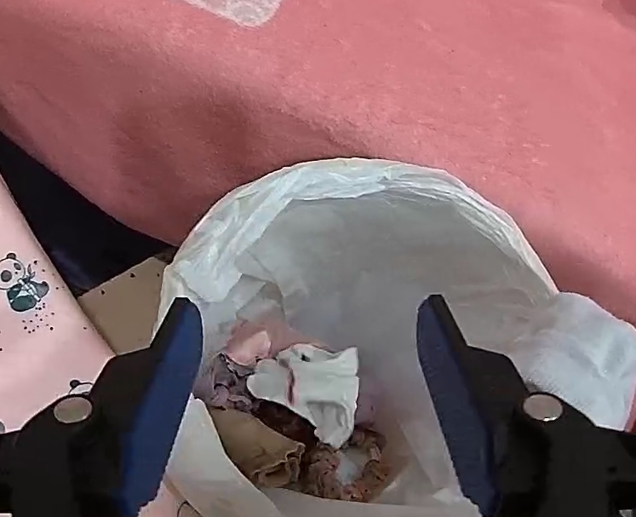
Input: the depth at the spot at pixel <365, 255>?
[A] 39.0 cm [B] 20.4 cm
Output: A
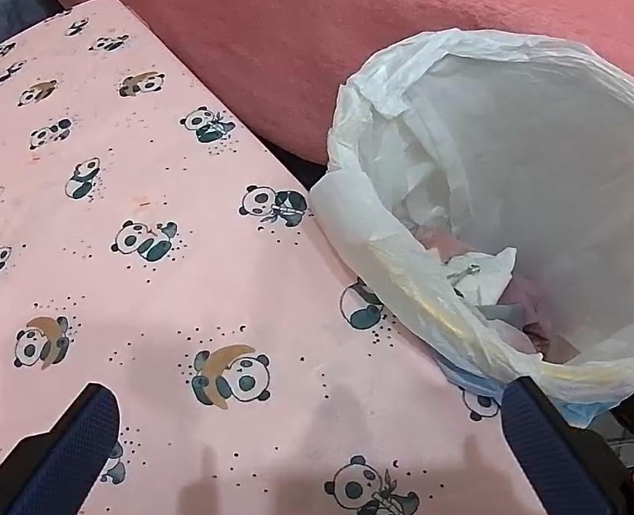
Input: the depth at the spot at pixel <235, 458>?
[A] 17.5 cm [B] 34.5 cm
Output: A
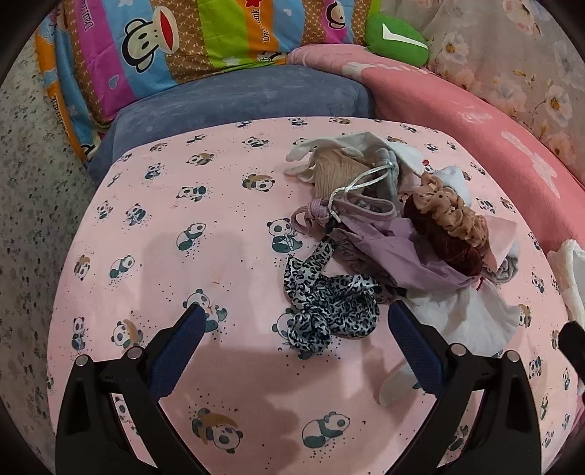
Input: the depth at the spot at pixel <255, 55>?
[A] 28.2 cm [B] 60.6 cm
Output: B
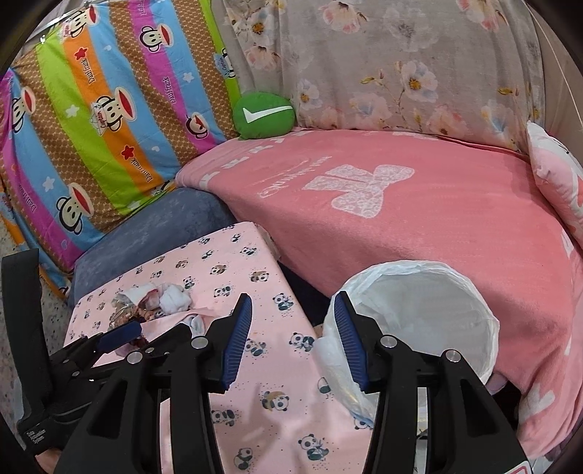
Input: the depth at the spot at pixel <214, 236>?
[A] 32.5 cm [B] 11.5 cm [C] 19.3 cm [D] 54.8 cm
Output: D
